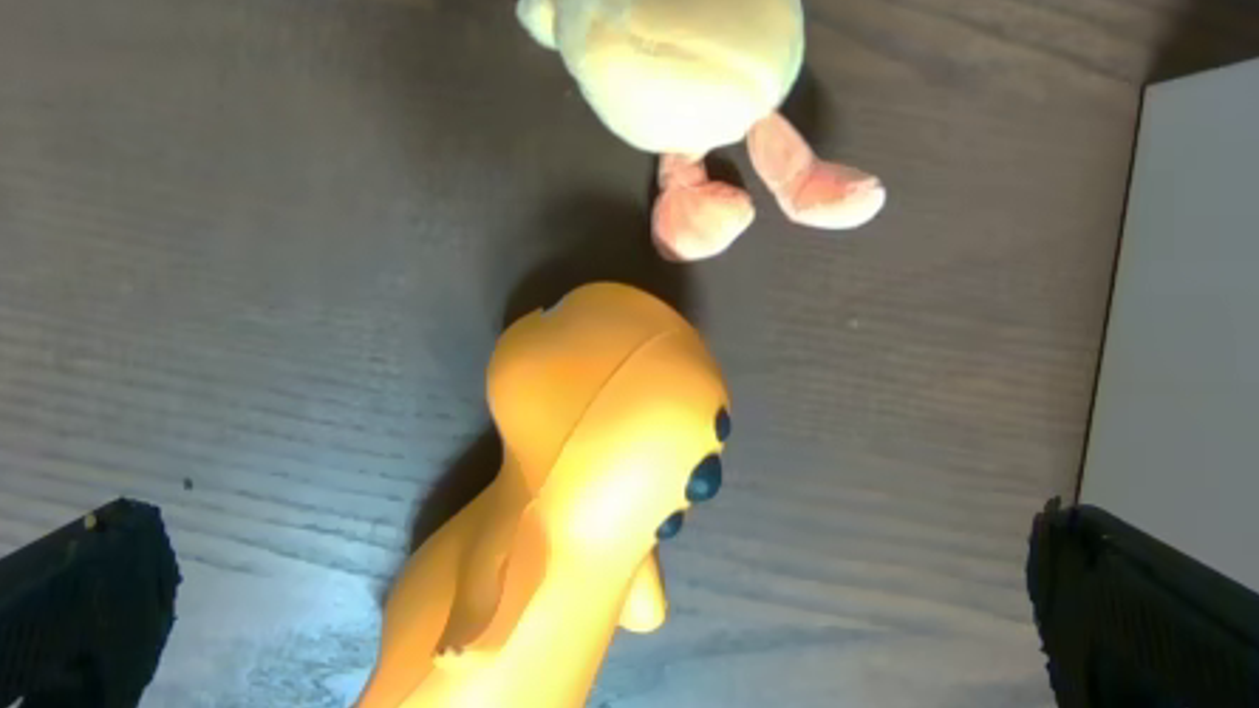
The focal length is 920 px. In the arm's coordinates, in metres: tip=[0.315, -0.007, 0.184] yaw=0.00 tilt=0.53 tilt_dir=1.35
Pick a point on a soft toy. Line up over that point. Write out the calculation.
Soft toy: at (671, 18)
Where the gripper would land: (515, 389)
Gap right in the picture ≈ 0.038 m
Gap up in the picture ≈ 0.096 m
Picture right, in the arm's axes = (cos(yaw), sin(yaw)) = (cos(0.00), sin(0.00)) = (1.000, 0.000)
Picture up, in the arm's axes = (-sin(yaw), cos(yaw)) = (0.000, 1.000)
Move = gap right * picture right + gap up * picture up = 0.038 * (1.000, 0.000) + 0.096 * (0.000, 1.000) = (0.038, 0.096) m
Goal = tip + move = (0.315, -0.007) + (0.038, 0.096) = (0.353, 0.089) m
Distance to move = sqrt(0.038^2 + 0.096^2) = 0.103 m
Lined up before moving (within 0.02 m)? 0.103 >= 0.02, so no
